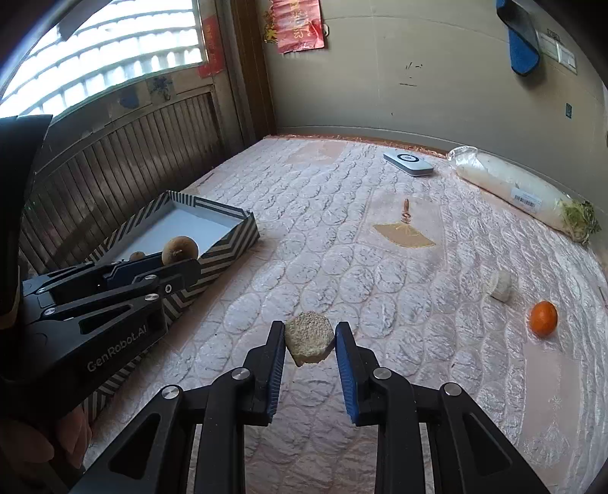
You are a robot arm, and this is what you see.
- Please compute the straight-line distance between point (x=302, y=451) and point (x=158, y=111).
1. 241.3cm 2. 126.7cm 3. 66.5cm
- 3
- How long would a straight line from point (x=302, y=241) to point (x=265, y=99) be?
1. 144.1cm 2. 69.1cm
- 2
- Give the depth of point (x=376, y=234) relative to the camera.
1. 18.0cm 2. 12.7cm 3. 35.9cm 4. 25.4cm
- 4
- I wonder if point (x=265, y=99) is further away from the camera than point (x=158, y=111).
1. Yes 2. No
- 1
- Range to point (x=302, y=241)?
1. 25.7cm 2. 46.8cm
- 1
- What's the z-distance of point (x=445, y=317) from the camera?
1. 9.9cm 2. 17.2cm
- 2
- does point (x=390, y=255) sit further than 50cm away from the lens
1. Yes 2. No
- 2
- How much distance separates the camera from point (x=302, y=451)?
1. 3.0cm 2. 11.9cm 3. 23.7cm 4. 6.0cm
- 2
